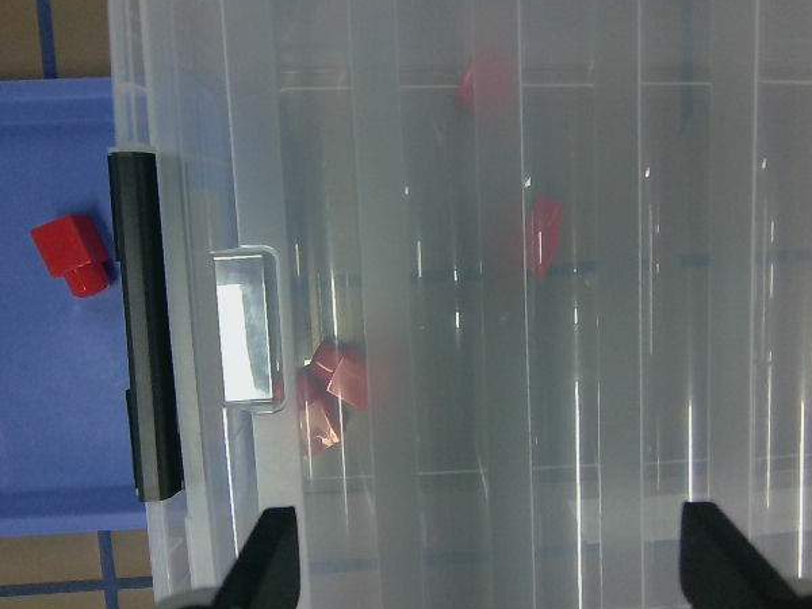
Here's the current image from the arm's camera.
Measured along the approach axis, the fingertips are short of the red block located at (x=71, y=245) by 29.4 cm.
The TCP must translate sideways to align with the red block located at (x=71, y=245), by 27.6 cm to the left.
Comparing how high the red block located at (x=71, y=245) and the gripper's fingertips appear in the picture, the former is higher.
